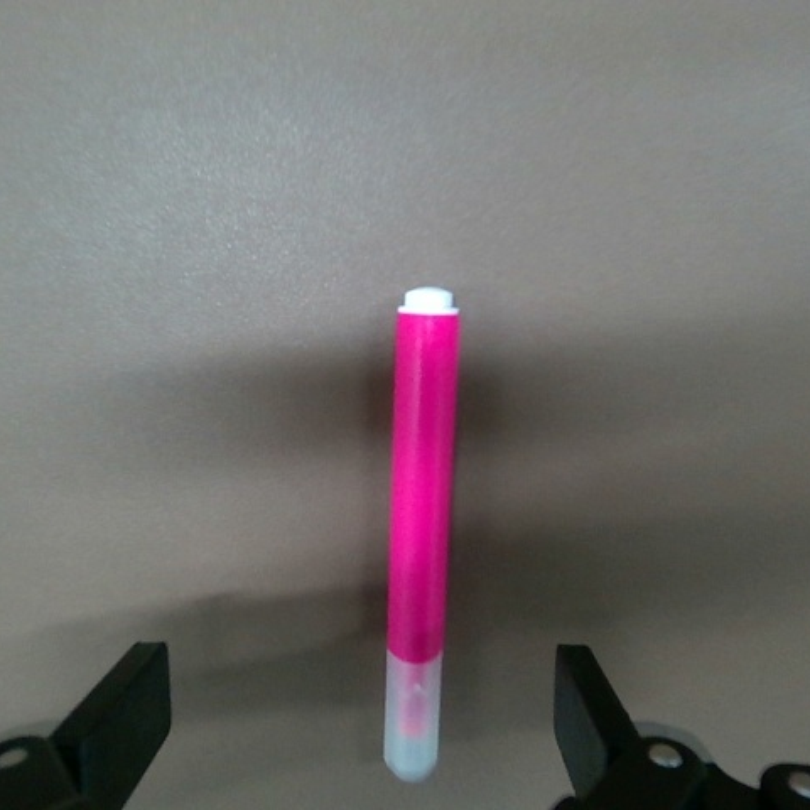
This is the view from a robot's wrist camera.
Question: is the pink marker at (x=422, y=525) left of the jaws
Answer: no

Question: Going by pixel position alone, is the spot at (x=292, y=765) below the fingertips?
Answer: yes

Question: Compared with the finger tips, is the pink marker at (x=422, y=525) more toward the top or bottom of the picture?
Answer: top

